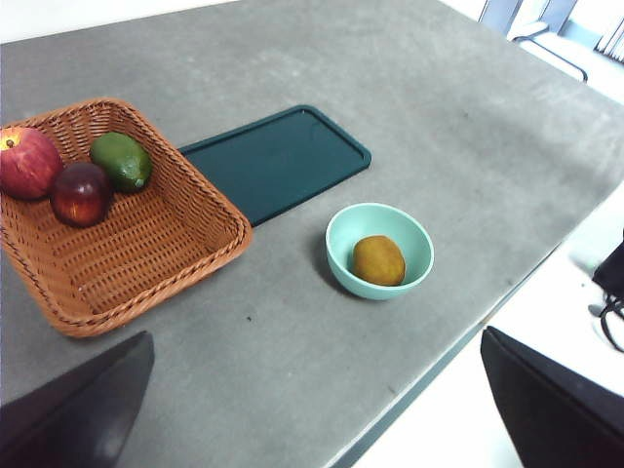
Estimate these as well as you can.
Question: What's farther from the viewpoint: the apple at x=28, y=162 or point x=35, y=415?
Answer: the apple at x=28, y=162

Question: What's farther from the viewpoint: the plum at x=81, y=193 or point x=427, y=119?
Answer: point x=427, y=119

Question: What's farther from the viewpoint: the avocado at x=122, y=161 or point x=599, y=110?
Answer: point x=599, y=110

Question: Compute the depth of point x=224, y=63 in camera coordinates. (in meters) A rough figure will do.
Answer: roughly 0.77 meters

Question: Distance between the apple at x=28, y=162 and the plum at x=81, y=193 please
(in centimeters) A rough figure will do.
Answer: roughly 6 centimeters

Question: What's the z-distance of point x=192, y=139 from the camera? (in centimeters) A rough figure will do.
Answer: roughly 62 centimeters

